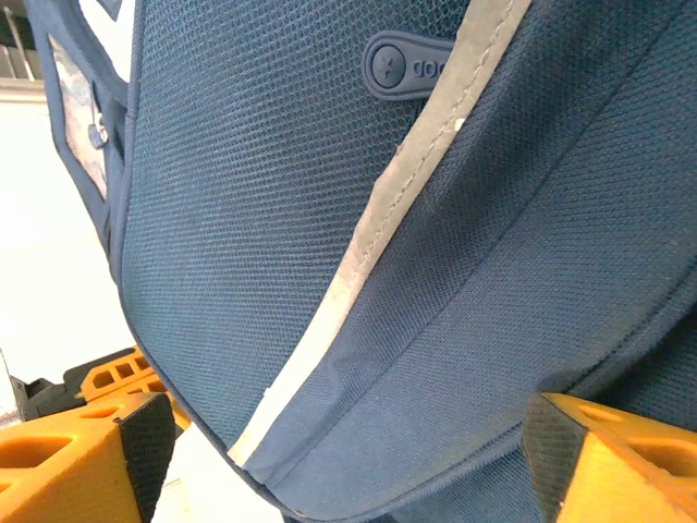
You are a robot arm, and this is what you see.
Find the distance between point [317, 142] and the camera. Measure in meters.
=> Roughly 0.096 m from the viewpoint.
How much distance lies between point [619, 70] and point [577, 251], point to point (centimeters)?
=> Somewhere around 3.1 cm.
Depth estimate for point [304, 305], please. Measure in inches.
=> 4.7 in, roughly.
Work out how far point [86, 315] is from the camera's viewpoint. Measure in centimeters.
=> 64.4 cm from the camera.
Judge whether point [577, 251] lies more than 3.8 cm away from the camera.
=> Yes
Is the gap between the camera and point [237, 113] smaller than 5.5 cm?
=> No
